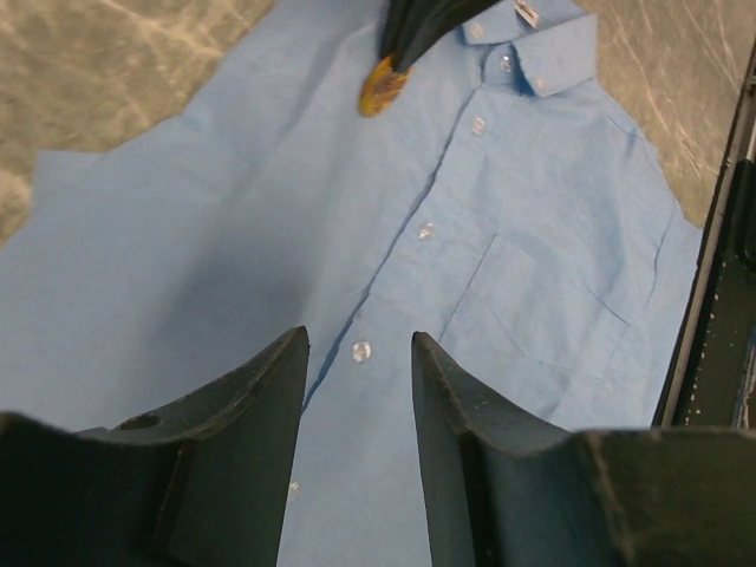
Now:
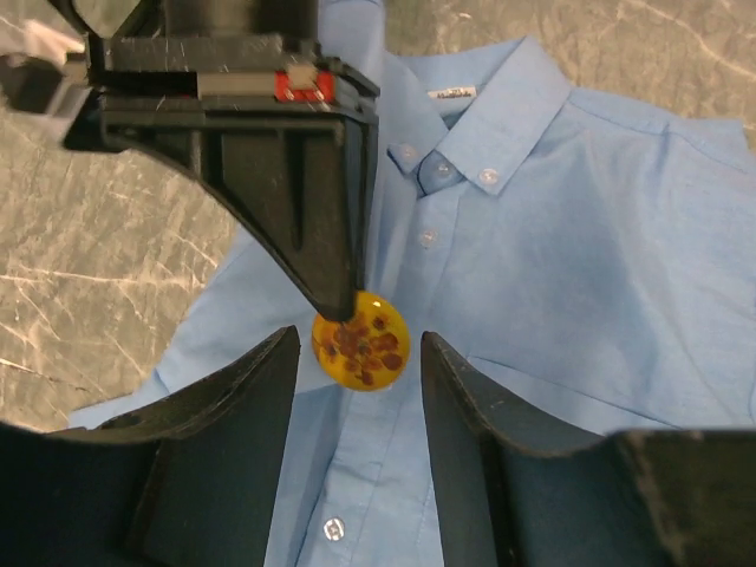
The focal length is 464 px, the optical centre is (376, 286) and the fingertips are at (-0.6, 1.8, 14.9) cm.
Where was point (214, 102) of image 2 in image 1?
out of view
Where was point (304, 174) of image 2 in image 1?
out of view
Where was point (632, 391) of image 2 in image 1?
[598, 291]
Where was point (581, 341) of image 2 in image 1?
[574, 249]
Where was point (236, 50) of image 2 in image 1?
out of view
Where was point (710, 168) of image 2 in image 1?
[649, 169]
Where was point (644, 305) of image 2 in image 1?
[624, 234]
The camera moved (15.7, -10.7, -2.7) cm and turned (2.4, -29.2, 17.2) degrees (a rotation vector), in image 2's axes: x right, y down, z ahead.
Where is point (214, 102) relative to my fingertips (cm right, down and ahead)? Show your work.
Match in image 1: out of view, so can't triangulate
Estimated depth ≈ 15.3 cm
Right of the camera = (x - centre x) × depth / focal length = (214 - 376) × 15.3 / 464 = -5.3 cm
Down from the camera = (y - centre y) × depth / focal length = (102 - 286) × 15.3 / 464 = -6.1 cm
Offset = (right, down, depth) - fingertips = (-5.3, -6.1, 15.3) - (-0.6, 1.8, 14.9) = (-4.7, -7.9, 0.4) cm
If I closed now, would that point be between the fingertips? no
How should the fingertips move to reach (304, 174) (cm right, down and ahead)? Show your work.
Match in image 1: out of view, so can't triangulate
Estimated depth ≈ 17.4 cm
Right of the camera = (x - centre x) × depth / focal length = (304 - 376) × 17.4 / 464 = -2.7 cm
Down from the camera = (y - centre y) × depth / focal length = (174 - 286) × 17.4 / 464 = -4.2 cm
Offset = (right, down, depth) - fingertips = (-2.7, -4.2, 17.4) - (-0.6, 1.8, 14.9) = (-2.1, -6.0, 2.5) cm
If I closed now, would that point be between the fingertips? no
